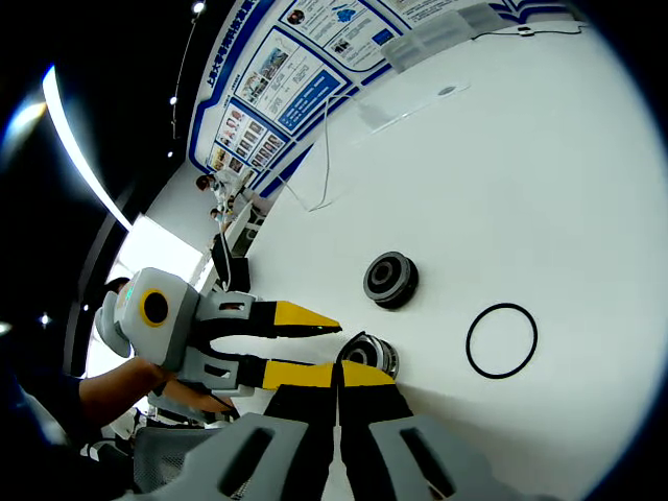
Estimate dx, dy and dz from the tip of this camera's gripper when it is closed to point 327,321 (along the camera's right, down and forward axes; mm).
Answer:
(-12, -20, 18)

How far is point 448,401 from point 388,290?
3.34 inches

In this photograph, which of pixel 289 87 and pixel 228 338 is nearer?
pixel 228 338

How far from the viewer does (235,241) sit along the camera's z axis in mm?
1855

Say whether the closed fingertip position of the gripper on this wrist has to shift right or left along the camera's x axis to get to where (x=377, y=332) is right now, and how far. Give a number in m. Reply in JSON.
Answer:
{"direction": "right", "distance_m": 0.026}

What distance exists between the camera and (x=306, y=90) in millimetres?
1805

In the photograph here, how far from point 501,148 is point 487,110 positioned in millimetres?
98

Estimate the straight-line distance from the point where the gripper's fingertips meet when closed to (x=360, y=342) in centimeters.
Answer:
1.9

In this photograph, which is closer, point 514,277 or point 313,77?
point 514,277

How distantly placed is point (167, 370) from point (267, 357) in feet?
0.51

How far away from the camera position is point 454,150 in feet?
0.65

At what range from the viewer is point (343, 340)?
0.18 meters

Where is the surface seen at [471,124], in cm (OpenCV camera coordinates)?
(16.1, -16.3, 19.7)

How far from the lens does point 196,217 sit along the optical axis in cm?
356.0

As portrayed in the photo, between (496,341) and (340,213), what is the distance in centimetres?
26.8

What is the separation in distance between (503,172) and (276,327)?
217mm

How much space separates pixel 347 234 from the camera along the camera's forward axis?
275mm

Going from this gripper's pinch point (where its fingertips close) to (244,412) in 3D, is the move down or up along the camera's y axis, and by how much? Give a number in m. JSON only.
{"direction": "down", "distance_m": 0.149}

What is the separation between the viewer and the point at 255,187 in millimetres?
3556

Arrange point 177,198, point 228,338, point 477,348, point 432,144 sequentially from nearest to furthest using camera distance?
point 477,348 → point 432,144 → point 228,338 → point 177,198

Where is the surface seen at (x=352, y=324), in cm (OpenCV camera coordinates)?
(1.2, 5.6, 18.6)

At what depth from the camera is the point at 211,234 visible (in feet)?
12.25

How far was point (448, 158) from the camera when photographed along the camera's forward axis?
20.2cm

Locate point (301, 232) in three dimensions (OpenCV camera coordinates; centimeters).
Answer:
(-7.0, -5.0, 40.8)

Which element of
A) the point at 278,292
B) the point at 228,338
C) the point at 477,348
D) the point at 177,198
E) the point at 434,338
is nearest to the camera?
the point at 477,348

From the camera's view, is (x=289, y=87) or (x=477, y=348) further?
(x=289, y=87)

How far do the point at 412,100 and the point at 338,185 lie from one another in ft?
0.86
